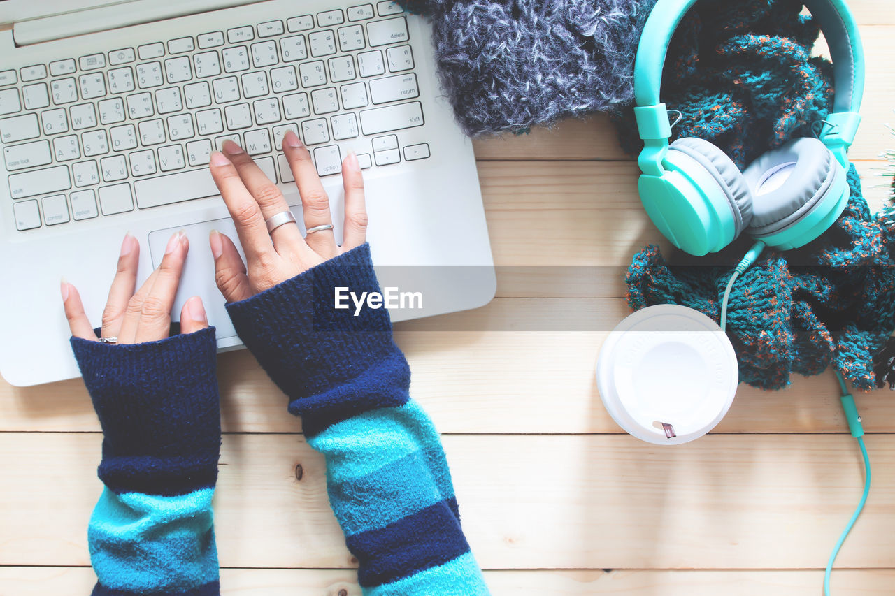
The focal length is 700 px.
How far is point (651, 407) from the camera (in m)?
0.45
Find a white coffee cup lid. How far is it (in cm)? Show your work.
Position in the image: (667, 374)
Opposite edges: (597, 369), (738, 379)
Span in pixels = √((738 − 597)² + (379 − 369)²) = 141 px
Physical span ≈ 9.0 cm
Distance from the camera = focal length × physical span ÷ span in pixels = 700 × 9.0 ÷ 141 = 44.7 cm
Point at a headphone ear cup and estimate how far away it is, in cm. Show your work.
Position in the image: (795, 191)
Opposite edges: (768, 244), (822, 143)
Span in pixels = √((822 − 768)² + (244 − 143)²) = 115 px
Physical span ≈ 7.0 cm
Distance from the camera = focal length × physical span ÷ span in pixels = 700 × 7.0 ÷ 115 = 42.6 cm
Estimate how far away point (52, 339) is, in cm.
46.0
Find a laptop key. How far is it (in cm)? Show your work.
Position in the image: (185, 186)
Opposite edges: (137, 195), (273, 166)
Span in pixels = √((273 − 137)² + (195 − 166)²) = 139 px
Physical span ≈ 9.0 cm
Distance from the camera = focal length × physical span ÷ span in pixels = 700 × 9.0 ÷ 139 = 45.3 cm
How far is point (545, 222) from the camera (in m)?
0.49
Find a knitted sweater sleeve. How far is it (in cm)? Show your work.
Position in the image: (364, 430)
Opposite edges: (294, 279), (440, 593)
Span in pixels = √((440 − 294)² + (593 − 279)²) = 346 px
Physical span ≈ 21.7 cm
Distance from the camera = focal length × physical span ÷ span in pixels = 700 × 21.7 ÷ 346 = 43.9 cm
